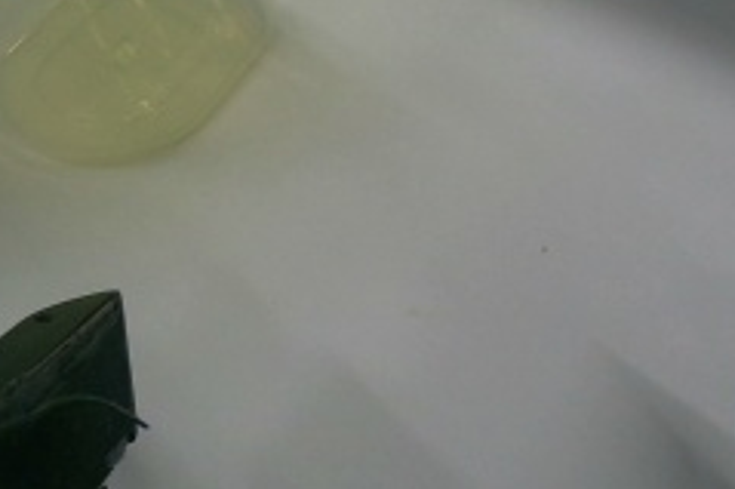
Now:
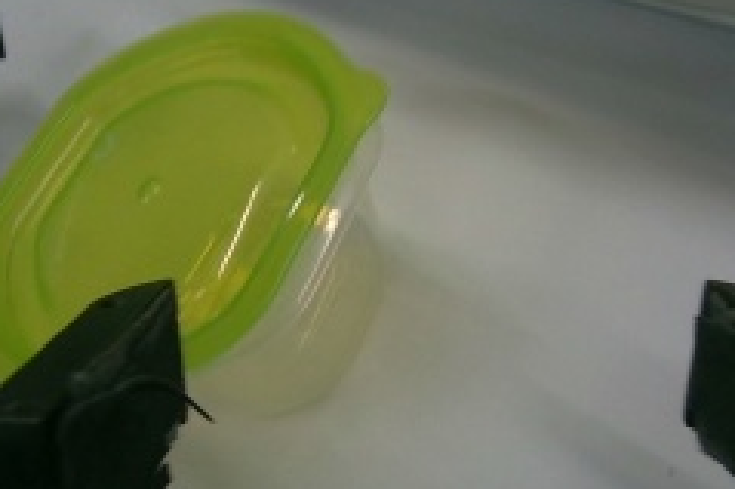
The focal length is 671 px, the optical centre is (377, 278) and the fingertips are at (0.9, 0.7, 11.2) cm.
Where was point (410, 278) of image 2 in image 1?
[291, 48]
